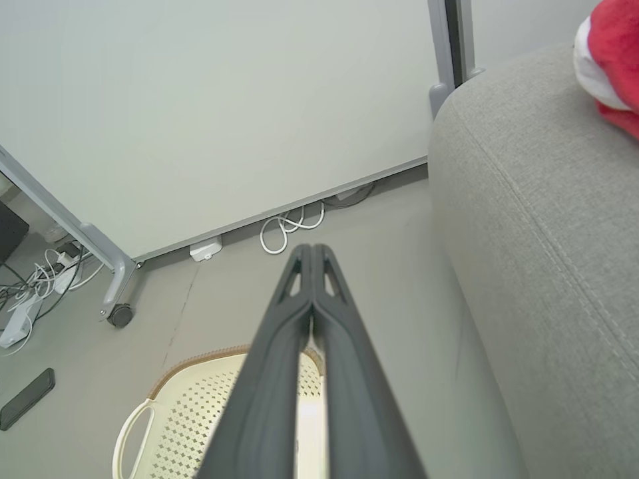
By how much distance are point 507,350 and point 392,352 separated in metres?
0.30

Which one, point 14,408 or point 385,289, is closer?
point 385,289

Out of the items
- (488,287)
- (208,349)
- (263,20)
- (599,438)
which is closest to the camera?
(599,438)

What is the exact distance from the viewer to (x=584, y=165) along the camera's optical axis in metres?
0.23

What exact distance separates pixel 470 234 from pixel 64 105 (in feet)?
2.63

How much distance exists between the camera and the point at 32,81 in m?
0.61

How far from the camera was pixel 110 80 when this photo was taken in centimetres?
62.0

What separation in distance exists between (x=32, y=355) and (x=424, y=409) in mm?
1118

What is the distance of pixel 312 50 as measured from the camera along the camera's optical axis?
0.61 metres

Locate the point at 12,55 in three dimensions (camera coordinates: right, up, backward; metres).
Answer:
(-0.588, 0.353, -0.576)

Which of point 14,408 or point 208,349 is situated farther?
point 14,408

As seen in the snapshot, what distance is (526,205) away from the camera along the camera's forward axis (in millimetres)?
249

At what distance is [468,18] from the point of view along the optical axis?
58.4 cm

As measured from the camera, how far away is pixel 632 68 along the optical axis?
0.655ft

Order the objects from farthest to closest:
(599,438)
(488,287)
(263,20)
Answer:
(263,20) → (488,287) → (599,438)

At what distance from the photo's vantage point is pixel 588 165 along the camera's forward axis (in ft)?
0.75

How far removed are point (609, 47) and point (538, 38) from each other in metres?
0.53

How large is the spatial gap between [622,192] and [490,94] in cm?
20.4

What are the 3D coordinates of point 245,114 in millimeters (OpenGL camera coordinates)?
(-158, 266, -681)

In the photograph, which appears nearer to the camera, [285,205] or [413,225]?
[413,225]

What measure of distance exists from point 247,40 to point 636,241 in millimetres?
634

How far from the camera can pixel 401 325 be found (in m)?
0.58

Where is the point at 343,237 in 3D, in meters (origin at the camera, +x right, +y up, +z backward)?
(0.058, 0.005, -0.798)
